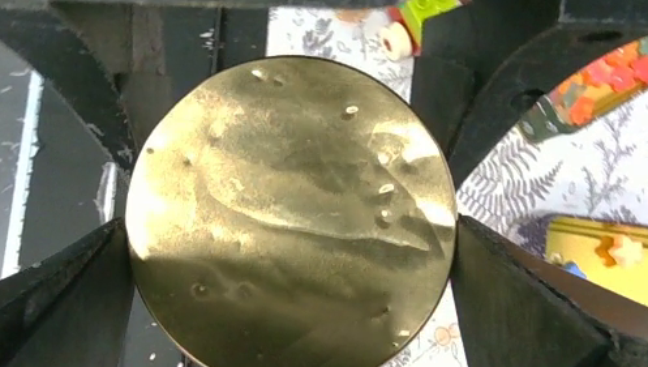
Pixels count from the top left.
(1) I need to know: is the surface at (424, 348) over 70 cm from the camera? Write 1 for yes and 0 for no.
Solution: 0
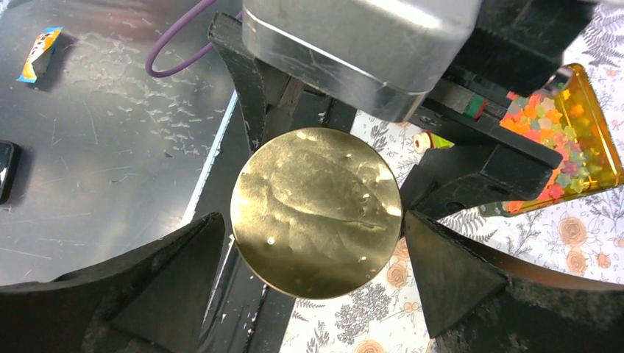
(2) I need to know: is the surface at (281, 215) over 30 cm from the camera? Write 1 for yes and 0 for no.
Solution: 0
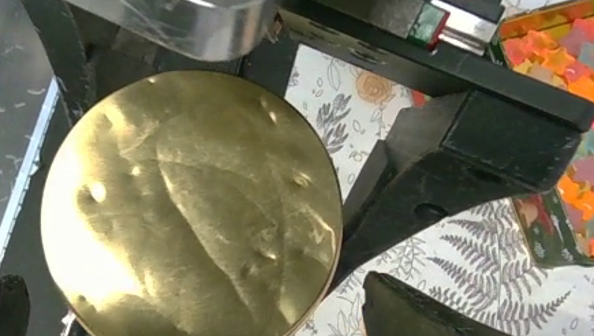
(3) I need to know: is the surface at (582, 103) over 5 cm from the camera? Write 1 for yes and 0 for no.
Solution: 1
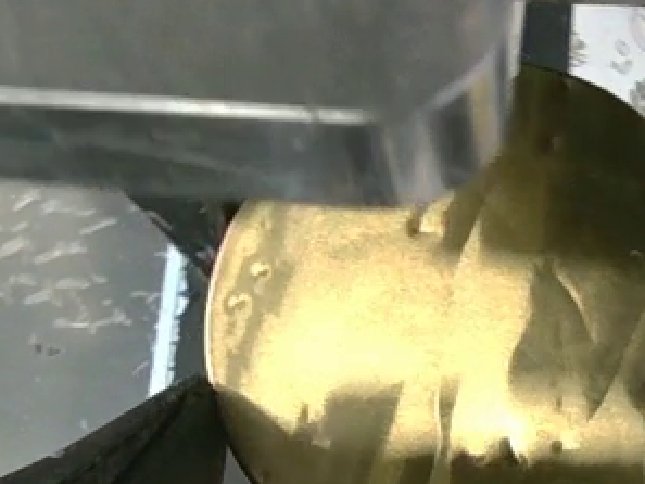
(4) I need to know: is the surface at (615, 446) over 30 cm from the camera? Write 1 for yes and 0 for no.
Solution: 0
